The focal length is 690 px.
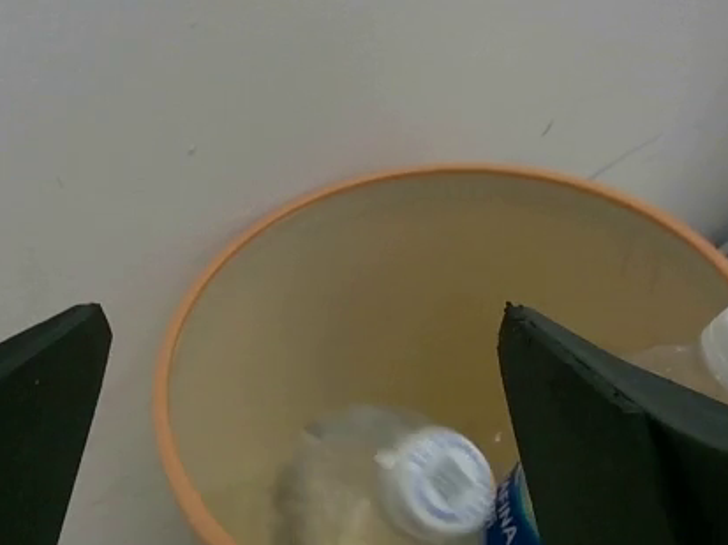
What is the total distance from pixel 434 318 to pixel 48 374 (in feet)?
0.991

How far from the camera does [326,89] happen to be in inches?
13.12

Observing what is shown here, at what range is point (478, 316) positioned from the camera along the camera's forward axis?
40.2 cm

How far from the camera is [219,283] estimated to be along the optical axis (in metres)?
0.313

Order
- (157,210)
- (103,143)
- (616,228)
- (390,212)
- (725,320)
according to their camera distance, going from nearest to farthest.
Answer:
(725,320) < (103,143) < (157,210) < (616,228) < (390,212)

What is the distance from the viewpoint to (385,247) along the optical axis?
37.3cm

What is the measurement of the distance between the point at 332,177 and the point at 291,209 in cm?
3.4

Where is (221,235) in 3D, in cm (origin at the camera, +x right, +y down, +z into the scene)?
(-7.0, -1.8, 33.5)

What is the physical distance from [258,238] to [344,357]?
0.334ft

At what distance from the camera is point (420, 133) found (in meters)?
0.388

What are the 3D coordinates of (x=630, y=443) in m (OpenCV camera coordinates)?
(0.033, 0.021, 0.090)

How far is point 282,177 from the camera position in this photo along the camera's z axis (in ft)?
1.120

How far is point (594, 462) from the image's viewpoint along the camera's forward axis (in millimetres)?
102

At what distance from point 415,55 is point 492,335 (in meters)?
0.165

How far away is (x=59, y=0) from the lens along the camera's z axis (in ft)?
0.789

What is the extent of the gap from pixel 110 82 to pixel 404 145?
171 mm

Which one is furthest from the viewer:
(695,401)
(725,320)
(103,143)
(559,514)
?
(103,143)

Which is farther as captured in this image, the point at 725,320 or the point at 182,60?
the point at 182,60

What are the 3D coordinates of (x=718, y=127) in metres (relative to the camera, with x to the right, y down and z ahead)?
(0.306, -0.126, 0.605)

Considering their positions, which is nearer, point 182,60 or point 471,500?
point 471,500

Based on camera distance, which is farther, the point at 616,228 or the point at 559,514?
the point at 616,228

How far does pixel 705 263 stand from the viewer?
0.298 metres

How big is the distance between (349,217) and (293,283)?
0.045 metres
